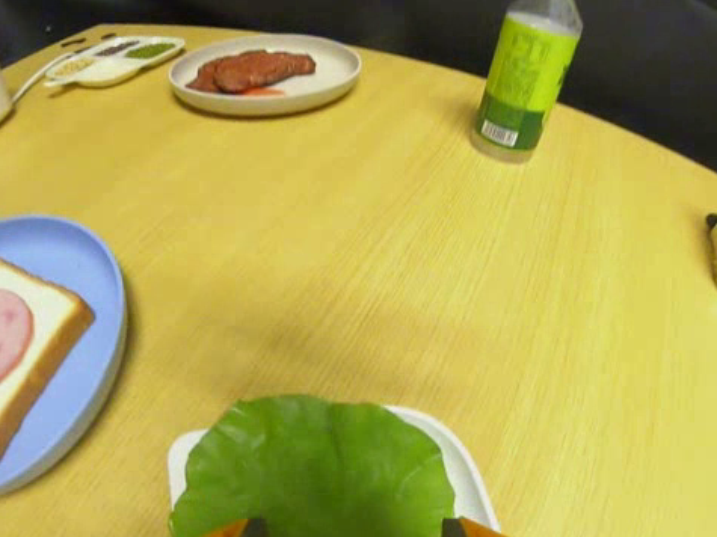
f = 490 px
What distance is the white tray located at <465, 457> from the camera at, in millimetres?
211 millimetres
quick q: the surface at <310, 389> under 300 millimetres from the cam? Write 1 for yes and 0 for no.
1
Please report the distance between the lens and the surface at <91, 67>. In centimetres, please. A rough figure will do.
52 centimetres
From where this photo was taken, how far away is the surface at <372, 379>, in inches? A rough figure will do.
10 inches
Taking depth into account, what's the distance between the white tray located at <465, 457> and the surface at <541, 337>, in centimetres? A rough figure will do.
11 centimetres
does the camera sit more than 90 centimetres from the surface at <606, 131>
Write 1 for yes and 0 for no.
0
